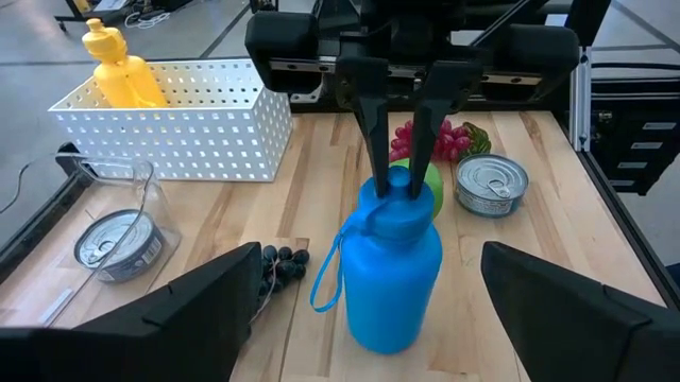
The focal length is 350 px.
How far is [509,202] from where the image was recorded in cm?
40.5

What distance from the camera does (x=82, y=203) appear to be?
49.5cm

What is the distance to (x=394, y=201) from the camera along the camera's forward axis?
204 millimetres

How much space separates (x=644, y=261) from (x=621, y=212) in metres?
0.070

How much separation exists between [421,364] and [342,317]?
85mm

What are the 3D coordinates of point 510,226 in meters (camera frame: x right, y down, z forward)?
(0.200, 0.039, 0.410)

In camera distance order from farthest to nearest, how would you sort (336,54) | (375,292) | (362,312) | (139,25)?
(139,25)
(362,312)
(375,292)
(336,54)

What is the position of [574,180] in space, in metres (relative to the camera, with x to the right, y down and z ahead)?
(0.308, -0.018, 0.455)

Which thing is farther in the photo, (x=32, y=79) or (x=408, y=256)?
(x=32, y=79)

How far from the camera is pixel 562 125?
542mm

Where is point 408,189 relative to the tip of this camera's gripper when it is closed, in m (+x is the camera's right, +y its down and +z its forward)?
(0.029, -0.022, 0.095)

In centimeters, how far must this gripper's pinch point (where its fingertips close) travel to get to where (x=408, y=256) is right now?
11.8

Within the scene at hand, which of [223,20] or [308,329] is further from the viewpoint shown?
[223,20]

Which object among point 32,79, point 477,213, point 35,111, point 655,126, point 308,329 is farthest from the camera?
point 32,79

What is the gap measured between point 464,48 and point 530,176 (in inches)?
12.92

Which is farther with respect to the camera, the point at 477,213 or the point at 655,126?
the point at 655,126

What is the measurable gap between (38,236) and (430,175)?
1.675 ft

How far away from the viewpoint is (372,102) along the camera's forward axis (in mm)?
199

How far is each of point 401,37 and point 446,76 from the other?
1.43 inches

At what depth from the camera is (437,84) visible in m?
0.193

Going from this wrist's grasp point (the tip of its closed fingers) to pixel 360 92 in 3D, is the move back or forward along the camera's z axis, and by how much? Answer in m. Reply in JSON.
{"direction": "forward", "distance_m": 0.088}

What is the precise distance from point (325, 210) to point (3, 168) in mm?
2671

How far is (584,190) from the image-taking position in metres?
0.443

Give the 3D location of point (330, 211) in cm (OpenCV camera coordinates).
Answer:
(-1.6, 2.3, 44.9)

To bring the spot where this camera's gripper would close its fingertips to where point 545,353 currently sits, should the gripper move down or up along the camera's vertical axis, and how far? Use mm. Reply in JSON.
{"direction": "down", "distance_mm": 18}

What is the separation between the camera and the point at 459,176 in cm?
43.5

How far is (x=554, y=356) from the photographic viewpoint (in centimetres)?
7.6
